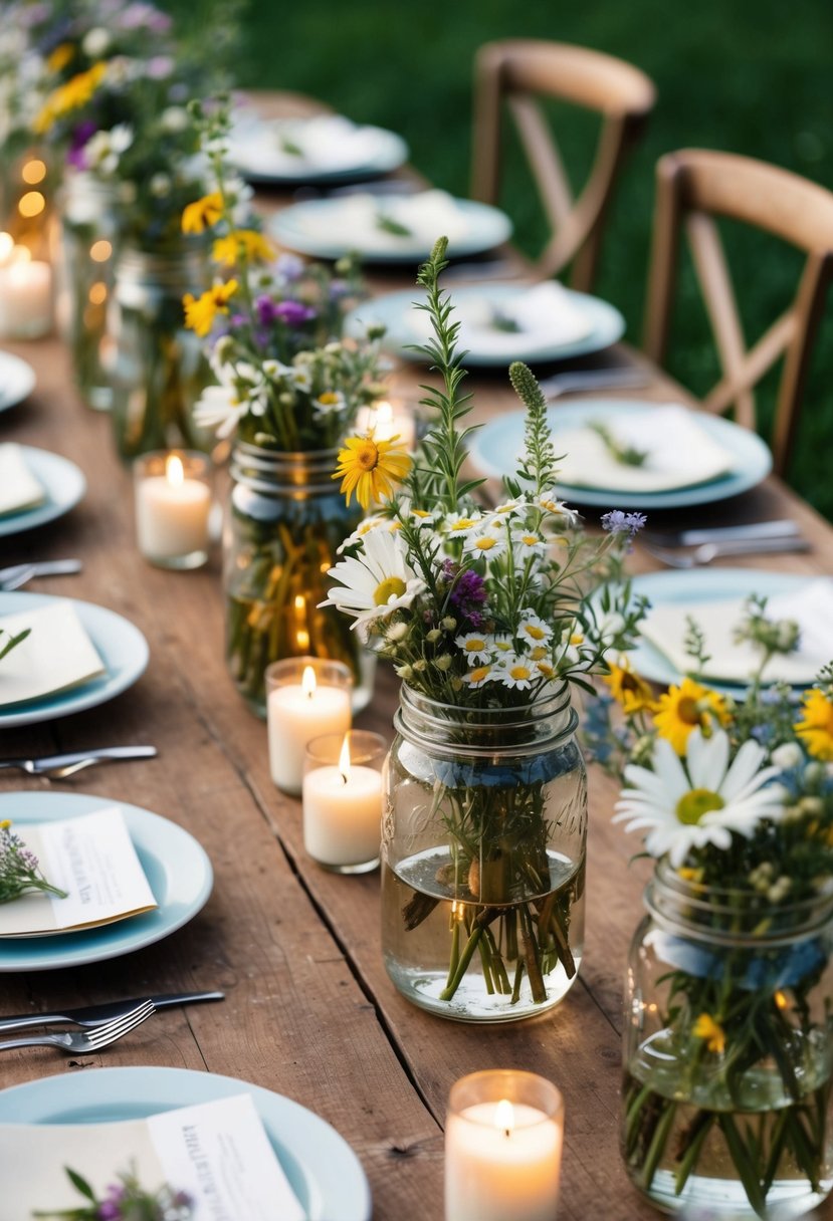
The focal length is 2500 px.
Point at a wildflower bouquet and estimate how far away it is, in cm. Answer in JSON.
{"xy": [480, 699], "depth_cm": 134.4}
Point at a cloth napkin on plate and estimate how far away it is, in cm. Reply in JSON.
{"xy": [744, 655], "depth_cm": 173.7}
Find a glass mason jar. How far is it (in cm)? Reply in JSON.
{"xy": [482, 857], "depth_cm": 135.4}
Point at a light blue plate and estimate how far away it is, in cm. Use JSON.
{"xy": [578, 416], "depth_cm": 216.6}
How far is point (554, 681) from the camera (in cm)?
135.7
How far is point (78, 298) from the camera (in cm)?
231.7
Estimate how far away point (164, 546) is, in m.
1.96
